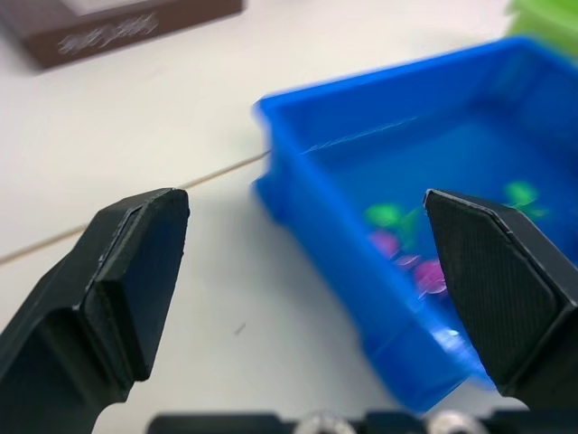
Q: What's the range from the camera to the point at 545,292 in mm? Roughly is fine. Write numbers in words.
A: Fifty-eight millimetres
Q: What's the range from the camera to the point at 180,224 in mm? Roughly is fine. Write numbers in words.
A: Ninety-three millimetres
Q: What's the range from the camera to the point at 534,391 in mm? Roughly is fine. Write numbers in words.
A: Sixty-two millimetres
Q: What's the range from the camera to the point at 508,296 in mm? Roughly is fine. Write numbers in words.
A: Sixty-five millimetres
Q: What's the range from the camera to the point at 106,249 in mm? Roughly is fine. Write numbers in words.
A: Sixty-three millimetres
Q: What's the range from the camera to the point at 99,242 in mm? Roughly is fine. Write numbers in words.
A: Sixty-four millimetres
